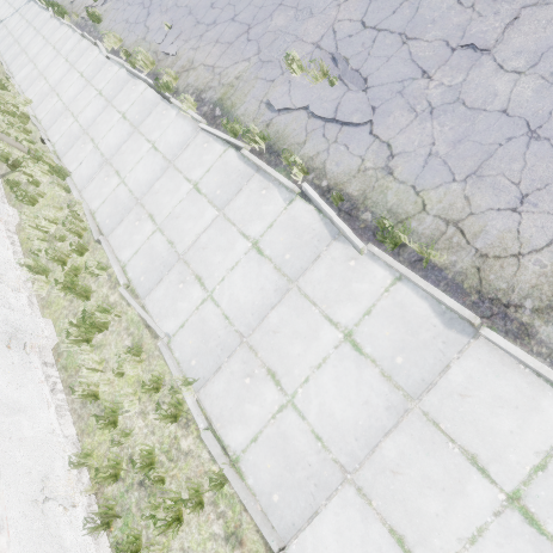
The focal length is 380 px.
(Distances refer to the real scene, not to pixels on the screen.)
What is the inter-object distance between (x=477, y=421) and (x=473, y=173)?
8.87 feet

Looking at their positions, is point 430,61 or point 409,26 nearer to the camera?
point 430,61

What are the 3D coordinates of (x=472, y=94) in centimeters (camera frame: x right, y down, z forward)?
(256, -238, 478)

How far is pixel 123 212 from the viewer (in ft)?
25.0

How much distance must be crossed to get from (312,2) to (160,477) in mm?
8434

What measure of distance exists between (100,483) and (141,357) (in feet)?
5.58

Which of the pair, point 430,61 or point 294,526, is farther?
point 430,61

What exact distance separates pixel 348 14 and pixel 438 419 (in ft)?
21.6

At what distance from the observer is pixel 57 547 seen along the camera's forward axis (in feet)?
15.5

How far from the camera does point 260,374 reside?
4.97m

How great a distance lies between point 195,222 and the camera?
21.3 ft

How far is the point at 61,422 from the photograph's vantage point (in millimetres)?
6124

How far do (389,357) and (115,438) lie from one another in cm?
411

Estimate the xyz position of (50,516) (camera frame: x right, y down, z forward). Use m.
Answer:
(-2.73, 2.86, 4.94)

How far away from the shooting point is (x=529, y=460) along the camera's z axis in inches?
136

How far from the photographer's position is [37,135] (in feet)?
36.8

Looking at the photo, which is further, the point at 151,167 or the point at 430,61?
the point at 151,167

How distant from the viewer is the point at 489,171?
14.4ft

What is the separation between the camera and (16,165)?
10644mm

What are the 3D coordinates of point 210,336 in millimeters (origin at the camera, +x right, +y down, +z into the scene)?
(-937, 819, 5548)

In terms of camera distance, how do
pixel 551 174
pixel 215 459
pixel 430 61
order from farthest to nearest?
1. pixel 430 61
2. pixel 215 459
3. pixel 551 174

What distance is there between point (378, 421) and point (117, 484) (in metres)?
3.70

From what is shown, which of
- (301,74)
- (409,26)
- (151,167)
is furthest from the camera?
(151,167)
